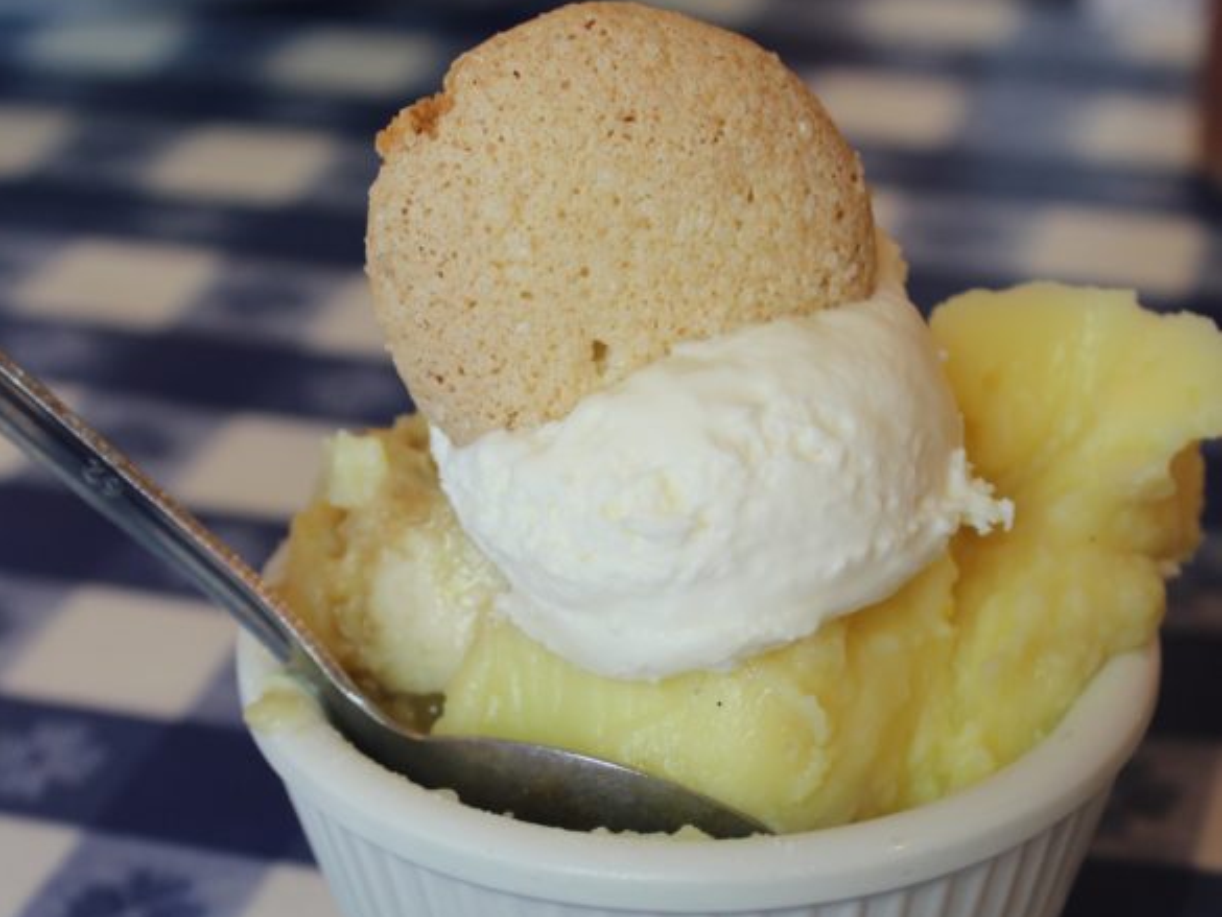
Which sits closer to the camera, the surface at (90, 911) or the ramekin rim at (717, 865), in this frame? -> That's the ramekin rim at (717, 865).
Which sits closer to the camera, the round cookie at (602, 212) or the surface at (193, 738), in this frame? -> That's the round cookie at (602, 212).
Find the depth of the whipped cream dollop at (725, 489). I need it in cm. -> Somewhere near 36.1 cm.
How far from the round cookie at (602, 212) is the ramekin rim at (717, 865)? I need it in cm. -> approx 6.4 cm
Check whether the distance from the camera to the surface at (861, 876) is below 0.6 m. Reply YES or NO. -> YES
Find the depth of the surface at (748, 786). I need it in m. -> That's 0.375 m.
